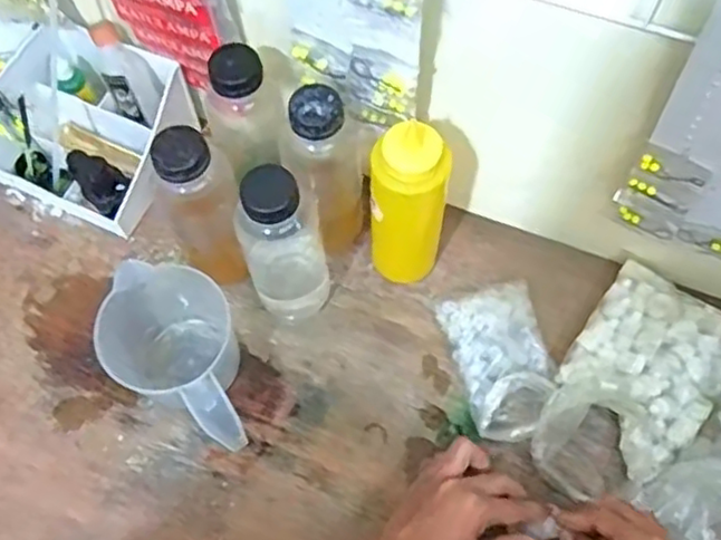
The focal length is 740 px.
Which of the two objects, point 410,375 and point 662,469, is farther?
point 410,375

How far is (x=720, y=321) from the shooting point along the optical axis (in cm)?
60.2

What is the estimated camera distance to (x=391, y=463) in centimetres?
61.6

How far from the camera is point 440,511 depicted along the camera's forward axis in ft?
1.715

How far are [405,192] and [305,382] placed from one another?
0.203 m

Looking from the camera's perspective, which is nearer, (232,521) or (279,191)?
(279,191)

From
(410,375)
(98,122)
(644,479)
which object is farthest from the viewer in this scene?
(98,122)

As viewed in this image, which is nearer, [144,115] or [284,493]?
[284,493]

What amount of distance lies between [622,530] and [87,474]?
0.421m

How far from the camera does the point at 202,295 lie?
0.653 metres

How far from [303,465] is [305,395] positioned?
5.9 centimetres

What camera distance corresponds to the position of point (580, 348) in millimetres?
623

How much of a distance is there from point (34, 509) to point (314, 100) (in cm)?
40.3

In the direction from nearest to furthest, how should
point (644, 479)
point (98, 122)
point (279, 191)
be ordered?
1. point (279, 191)
2. point (644, 479)
3. point (98, 122)

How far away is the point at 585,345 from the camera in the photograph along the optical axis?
24.54 inches

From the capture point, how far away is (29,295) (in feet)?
2.227

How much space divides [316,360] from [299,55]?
261 millimetres

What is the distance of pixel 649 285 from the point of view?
627mm

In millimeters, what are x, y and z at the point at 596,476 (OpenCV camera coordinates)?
(196, 172, 611)

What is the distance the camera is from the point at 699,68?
16.81 inches

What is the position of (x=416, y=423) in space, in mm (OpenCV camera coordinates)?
(48, 131, 630)

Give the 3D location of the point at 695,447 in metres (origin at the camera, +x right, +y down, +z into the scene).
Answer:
(0.269, 0.143, 0.591)

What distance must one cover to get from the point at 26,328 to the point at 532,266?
467 millimetres
